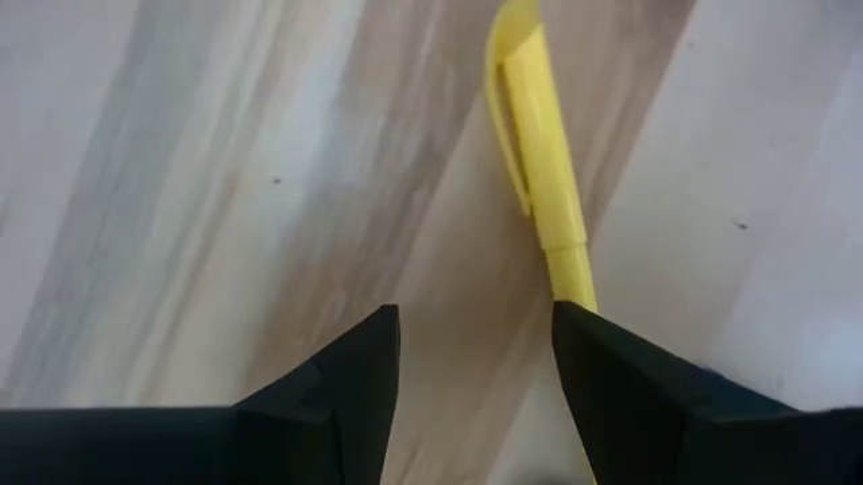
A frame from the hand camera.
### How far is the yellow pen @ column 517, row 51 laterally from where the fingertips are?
right: 0.010 metres

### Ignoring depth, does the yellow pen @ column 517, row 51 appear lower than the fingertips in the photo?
no

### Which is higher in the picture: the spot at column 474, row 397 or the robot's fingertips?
the robot's fingertips

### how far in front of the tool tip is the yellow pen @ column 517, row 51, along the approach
0.021 metres

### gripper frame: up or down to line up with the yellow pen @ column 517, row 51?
up

